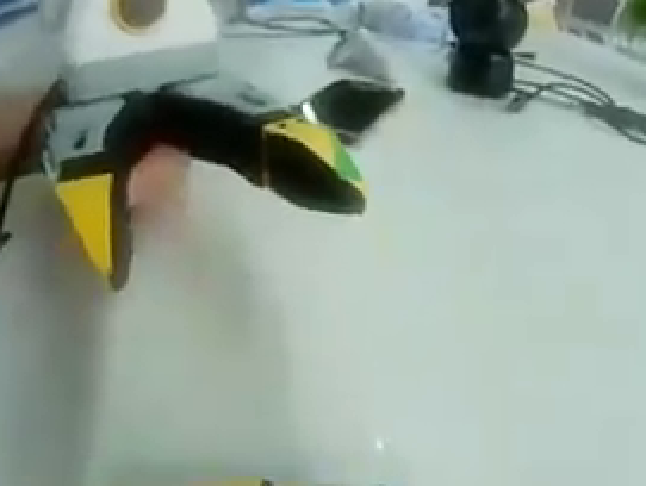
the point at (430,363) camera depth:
201 mm.
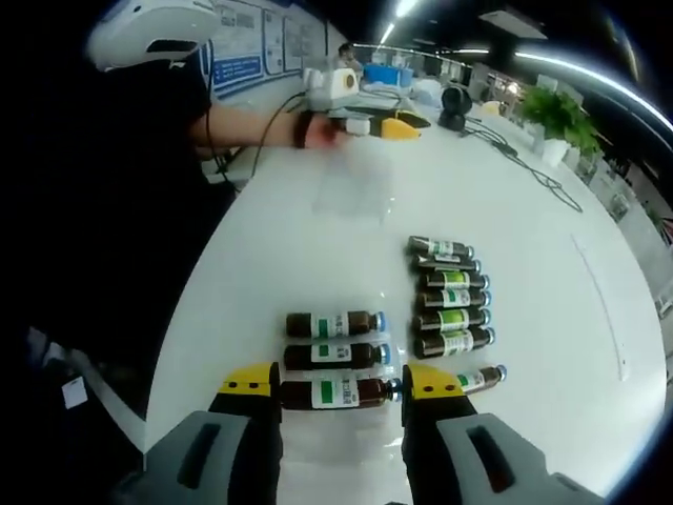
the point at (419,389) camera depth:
77 mm.
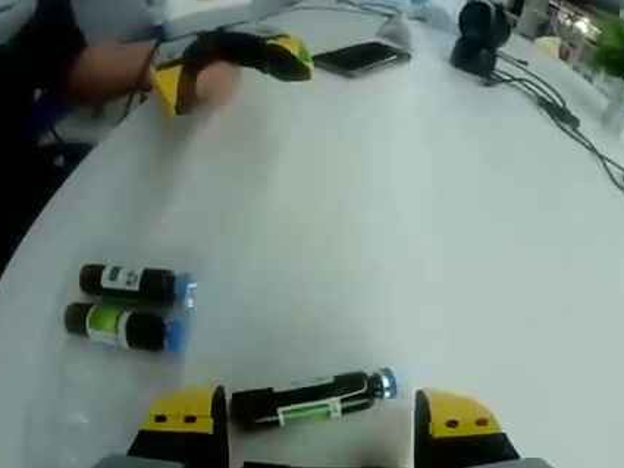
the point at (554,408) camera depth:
117 mm.
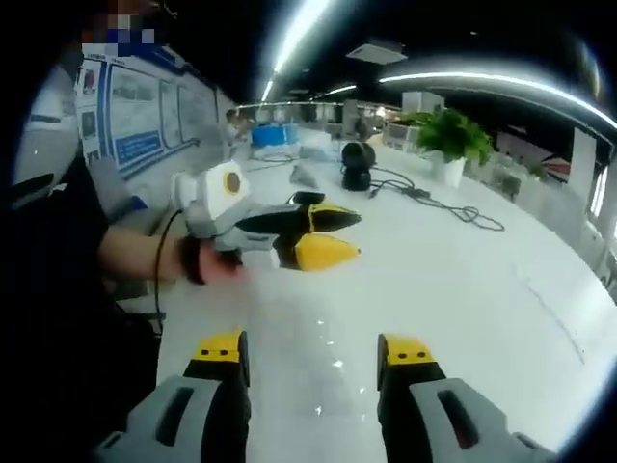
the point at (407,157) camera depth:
1089 mm.
